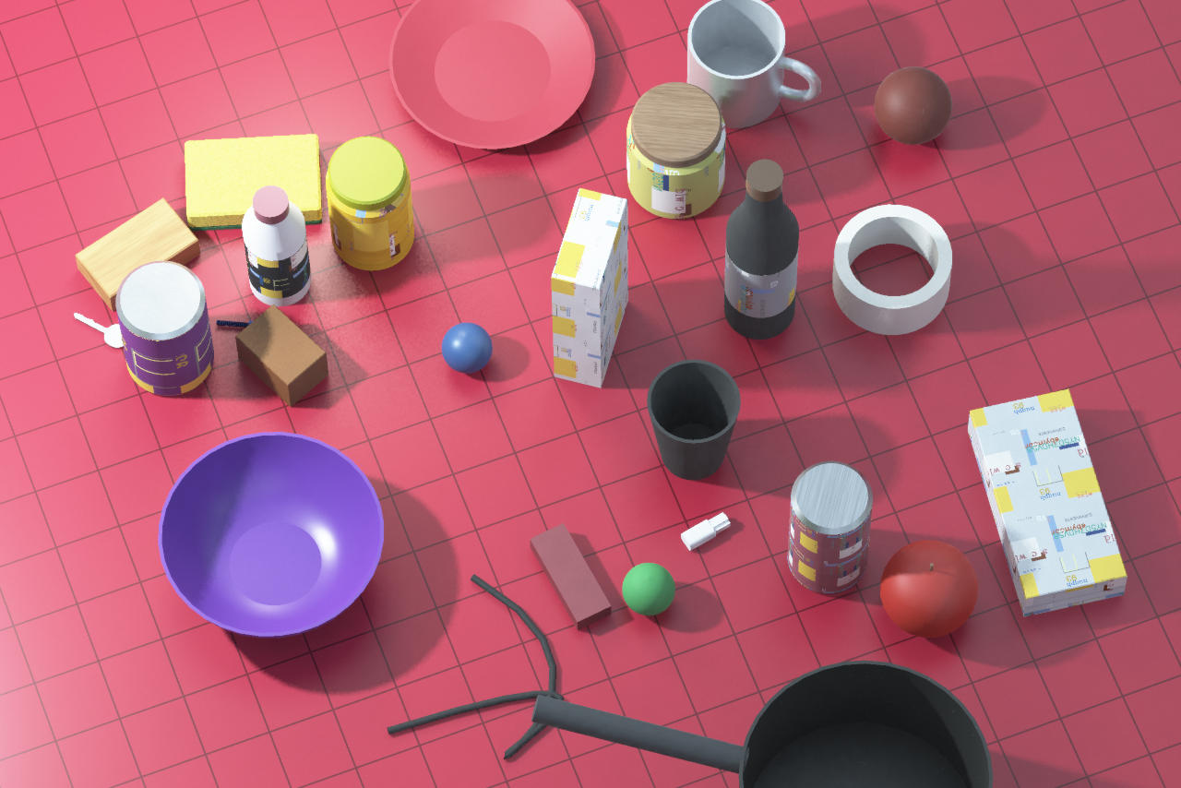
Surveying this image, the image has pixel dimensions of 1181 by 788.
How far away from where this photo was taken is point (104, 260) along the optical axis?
459.5cm

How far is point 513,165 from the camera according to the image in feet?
15.302

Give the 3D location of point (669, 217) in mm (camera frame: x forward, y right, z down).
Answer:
(4631, 67, -150)

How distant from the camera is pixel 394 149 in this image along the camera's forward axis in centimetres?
453.5

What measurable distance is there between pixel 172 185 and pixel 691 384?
0.499 m

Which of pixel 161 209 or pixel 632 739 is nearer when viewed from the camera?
pixel 632 739

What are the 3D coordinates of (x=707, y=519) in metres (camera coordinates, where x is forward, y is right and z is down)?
(4.500, 0.096, 0.104)

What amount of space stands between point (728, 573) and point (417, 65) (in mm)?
545

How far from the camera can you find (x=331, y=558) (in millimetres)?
4492

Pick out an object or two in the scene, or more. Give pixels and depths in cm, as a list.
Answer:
- ball (467, 348): 454.0 cm

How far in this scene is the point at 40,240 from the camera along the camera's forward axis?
463.5cm

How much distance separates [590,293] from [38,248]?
0.517 m

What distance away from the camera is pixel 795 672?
175.16 inches

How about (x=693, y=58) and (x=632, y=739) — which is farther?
(x=693, y=58)

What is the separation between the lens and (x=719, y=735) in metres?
4.424

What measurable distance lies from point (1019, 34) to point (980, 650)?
0.585m

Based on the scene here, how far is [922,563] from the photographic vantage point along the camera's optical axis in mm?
4412
